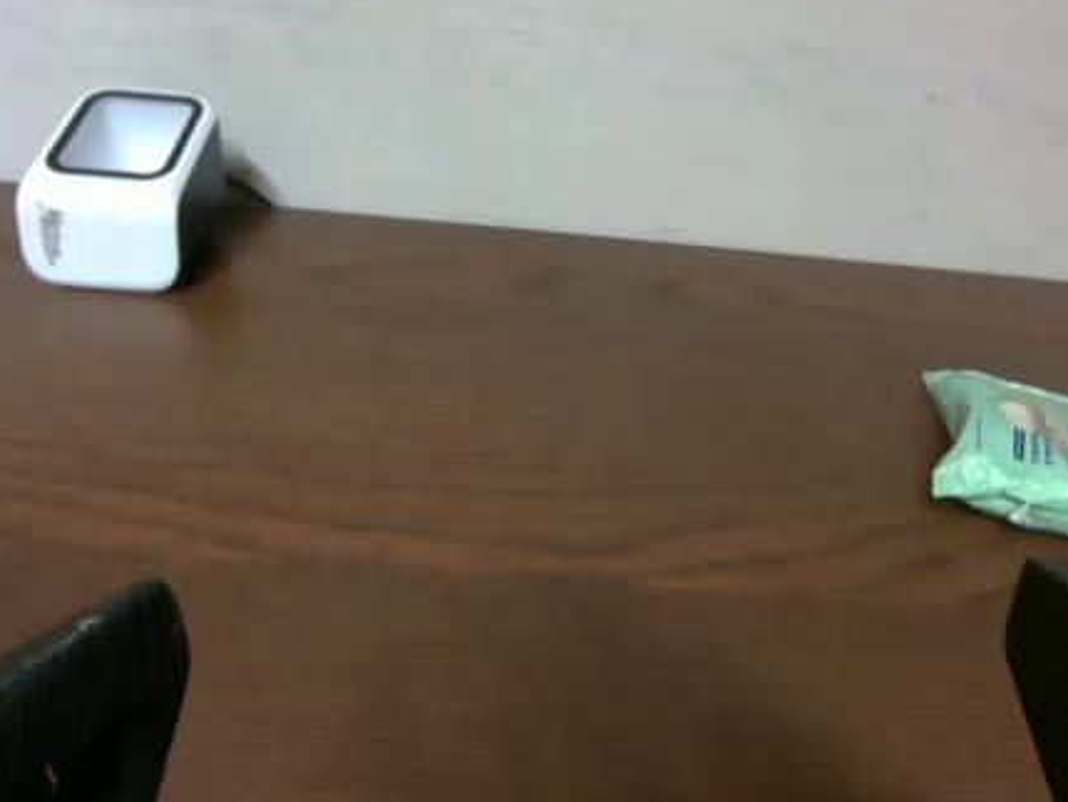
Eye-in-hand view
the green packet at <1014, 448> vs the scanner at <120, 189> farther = the scanner
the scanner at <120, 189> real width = 11.8 cm
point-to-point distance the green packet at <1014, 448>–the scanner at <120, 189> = 48.0 cm
